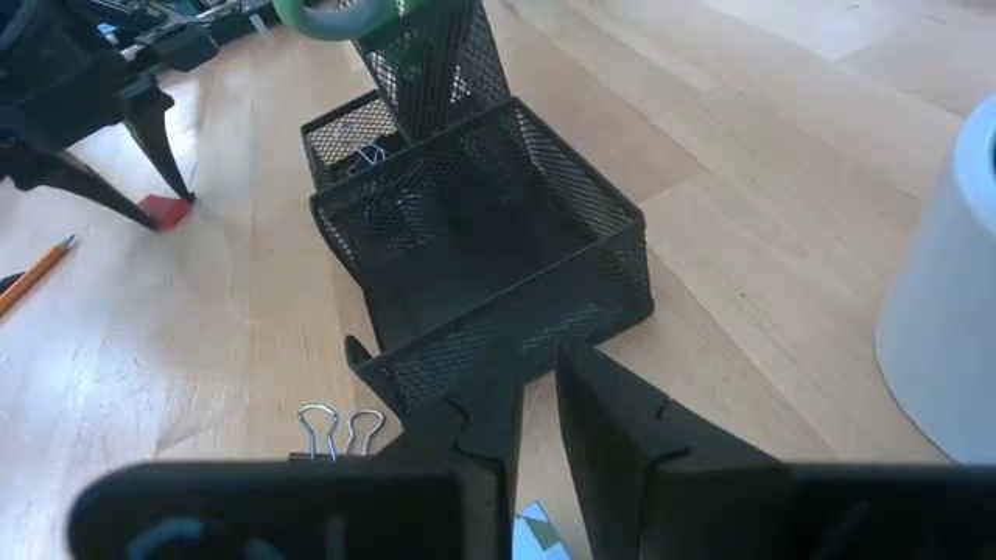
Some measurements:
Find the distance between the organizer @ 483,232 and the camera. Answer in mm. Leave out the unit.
252
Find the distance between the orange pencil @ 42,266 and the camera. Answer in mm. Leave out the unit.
364
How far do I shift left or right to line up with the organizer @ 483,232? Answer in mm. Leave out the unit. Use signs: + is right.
-17
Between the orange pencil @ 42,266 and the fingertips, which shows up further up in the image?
the orange pencil @ 42,266
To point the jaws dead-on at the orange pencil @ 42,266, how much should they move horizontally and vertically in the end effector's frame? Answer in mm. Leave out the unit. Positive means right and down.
-341, 62
